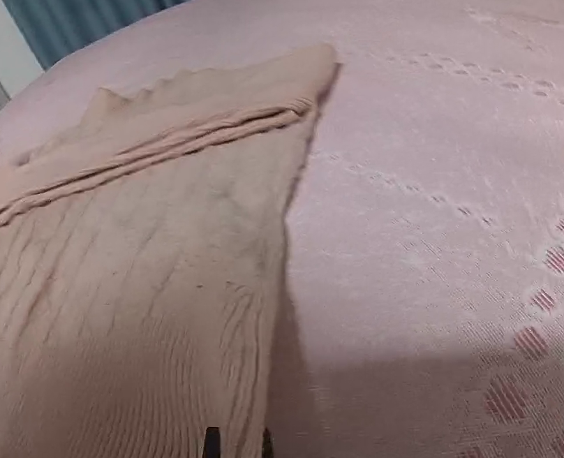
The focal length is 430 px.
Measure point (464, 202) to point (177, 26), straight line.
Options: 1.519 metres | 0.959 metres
0.959 metres

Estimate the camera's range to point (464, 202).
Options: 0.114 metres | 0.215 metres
0.215 metres

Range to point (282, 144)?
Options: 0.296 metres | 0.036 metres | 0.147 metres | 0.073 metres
0.296 metres

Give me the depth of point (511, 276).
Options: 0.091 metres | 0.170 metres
0.170 metres

